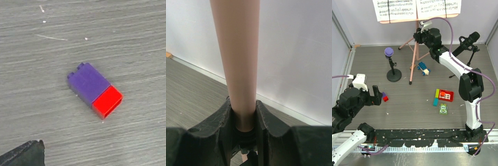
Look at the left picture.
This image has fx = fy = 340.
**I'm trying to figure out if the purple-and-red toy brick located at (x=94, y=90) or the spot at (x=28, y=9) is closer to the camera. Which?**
the purple-and-red toy brick located at (x=94, y=90)

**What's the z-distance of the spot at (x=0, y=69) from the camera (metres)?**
0.425 metres

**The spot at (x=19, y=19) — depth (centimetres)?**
44.1 centimetres

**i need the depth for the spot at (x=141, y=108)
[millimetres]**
406 millimetres

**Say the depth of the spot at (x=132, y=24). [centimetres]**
43.6 centimetres

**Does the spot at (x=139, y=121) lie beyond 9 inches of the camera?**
yes

